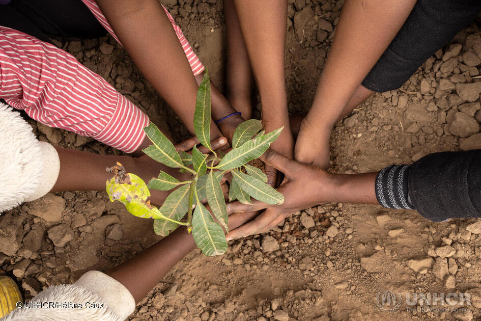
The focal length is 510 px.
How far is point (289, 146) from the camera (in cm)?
95.1
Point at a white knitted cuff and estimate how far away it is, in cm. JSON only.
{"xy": [47, 170], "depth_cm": 76.6}
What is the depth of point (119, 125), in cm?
88.8
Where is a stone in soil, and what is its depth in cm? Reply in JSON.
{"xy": [47, 208], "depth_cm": 95.3}
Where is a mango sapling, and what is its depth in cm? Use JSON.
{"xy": [198, 179], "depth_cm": 75.9}
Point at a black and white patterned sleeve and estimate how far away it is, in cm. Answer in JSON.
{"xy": [393, 187], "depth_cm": 83.7}
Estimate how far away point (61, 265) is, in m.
0.948
